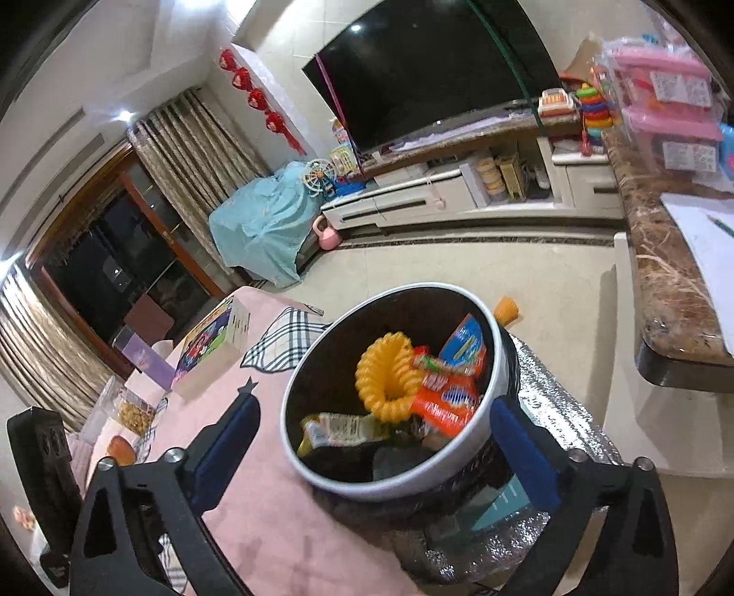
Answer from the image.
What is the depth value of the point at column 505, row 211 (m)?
I'd say 1.033m.
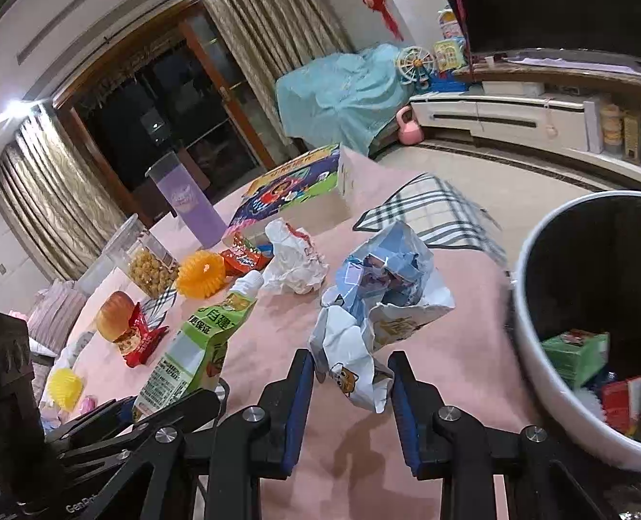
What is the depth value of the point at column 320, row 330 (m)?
I'd say 0.113m.
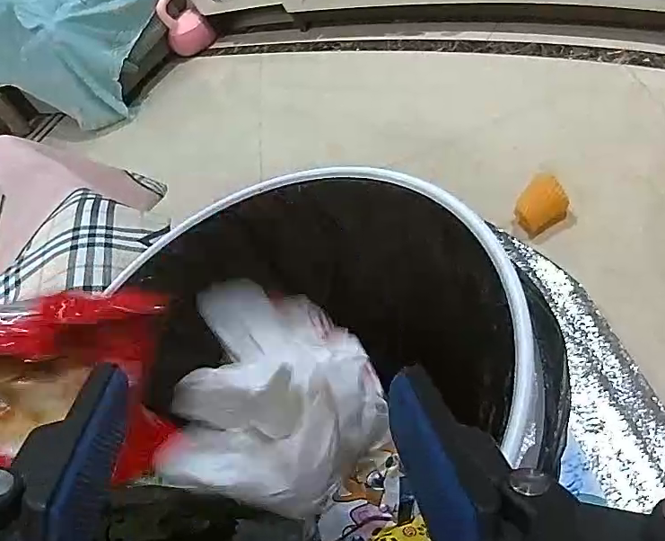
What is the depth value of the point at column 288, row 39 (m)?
I'd say 1.574m.
